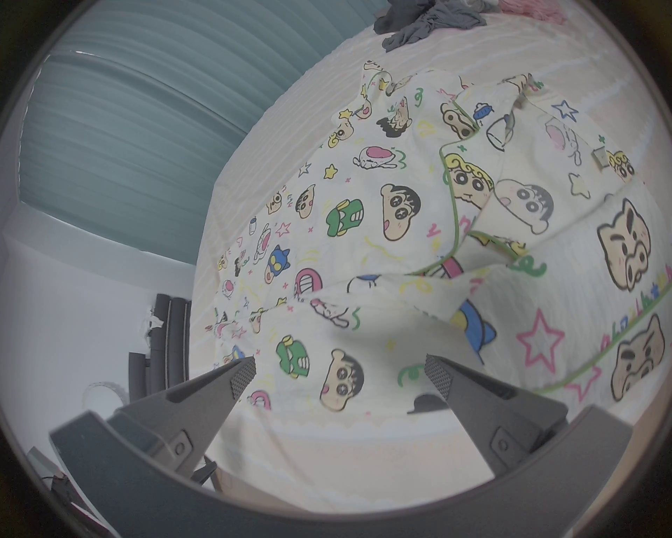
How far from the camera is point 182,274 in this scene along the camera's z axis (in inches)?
67.01

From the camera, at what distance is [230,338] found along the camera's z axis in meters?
0.23

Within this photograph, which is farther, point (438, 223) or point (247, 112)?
point (247, 112)

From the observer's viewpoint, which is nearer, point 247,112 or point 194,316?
point 194,316

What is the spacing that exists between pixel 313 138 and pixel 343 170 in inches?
6.44

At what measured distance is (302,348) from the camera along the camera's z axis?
6.46 inches

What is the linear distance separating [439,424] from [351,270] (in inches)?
5.44

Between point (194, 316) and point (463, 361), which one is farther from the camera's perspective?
point (194, 316)

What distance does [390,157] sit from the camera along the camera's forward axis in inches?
6.42

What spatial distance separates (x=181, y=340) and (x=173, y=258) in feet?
3.19

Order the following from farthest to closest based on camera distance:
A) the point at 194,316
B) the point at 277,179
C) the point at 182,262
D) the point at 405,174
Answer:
the point at 182,262 → the point at 194,316 → the point at 277,179 → the point at 405,174

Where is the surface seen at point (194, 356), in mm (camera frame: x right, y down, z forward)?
(-428, 264, 429)

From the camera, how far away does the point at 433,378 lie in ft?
0.26

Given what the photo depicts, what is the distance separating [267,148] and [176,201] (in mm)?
1506

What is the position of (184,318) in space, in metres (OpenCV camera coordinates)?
(-1.566, 0.510, 1.506)

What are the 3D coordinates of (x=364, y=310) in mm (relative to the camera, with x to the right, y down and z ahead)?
(23, 33, 140)

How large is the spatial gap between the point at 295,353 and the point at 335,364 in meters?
0.05

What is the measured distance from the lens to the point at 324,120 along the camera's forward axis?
11.81 inches

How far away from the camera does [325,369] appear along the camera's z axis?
14.6cm

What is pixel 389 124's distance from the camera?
0.18 metres

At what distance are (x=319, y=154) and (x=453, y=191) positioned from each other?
0.20m

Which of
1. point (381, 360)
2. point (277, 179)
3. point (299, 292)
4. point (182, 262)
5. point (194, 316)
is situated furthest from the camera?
point (182, 262)

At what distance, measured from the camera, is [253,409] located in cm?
19.8
